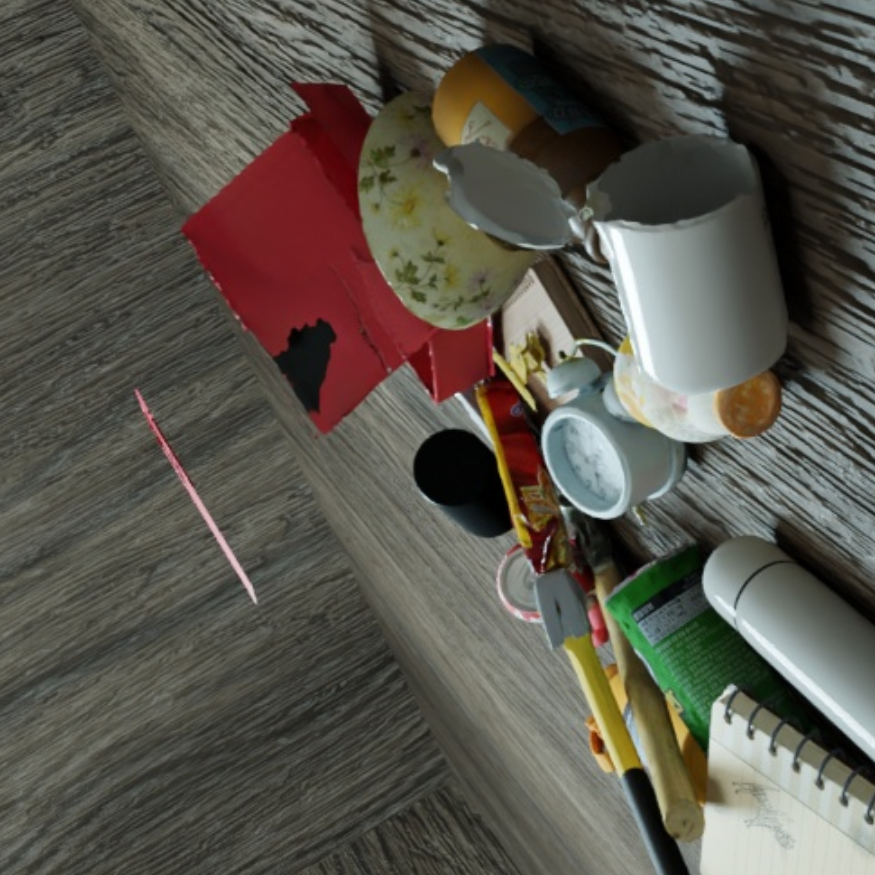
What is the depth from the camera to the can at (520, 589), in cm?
130.2
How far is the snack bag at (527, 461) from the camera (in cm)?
131.7
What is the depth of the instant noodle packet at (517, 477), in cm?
121.4
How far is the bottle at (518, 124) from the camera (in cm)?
85.9
